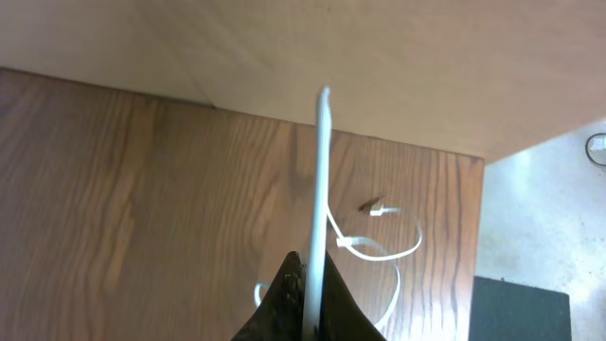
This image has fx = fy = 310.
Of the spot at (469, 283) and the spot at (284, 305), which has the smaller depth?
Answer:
the spot at (284, 305)
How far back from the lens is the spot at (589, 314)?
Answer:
around 115 cm
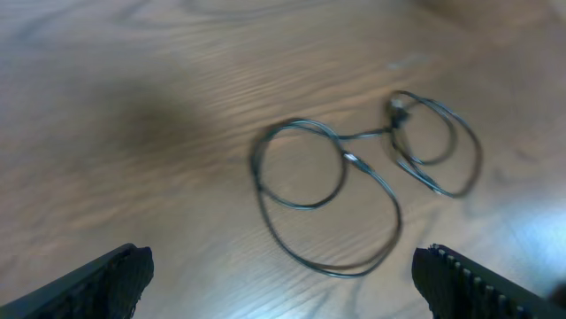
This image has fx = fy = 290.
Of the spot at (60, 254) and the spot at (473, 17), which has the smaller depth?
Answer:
the spot at (60, 254)
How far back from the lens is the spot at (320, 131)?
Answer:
around 40 cm
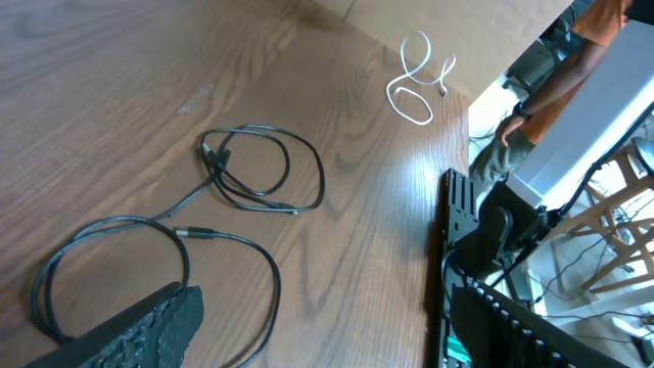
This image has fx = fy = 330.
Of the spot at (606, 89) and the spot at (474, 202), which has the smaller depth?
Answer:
the spot at (606, 89)
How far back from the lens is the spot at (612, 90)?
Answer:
around 32 cm
